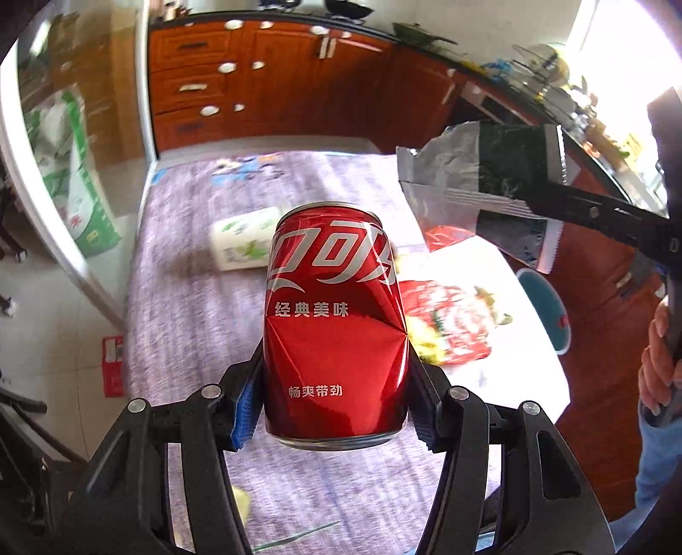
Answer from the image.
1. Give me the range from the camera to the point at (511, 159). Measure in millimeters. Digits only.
106
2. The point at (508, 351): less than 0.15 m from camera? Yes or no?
no
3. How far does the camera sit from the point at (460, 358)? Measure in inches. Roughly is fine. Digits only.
8
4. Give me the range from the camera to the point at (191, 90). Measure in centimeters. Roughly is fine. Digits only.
84
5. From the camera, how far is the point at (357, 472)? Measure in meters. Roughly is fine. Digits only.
0.19
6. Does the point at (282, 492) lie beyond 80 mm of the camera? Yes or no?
yes
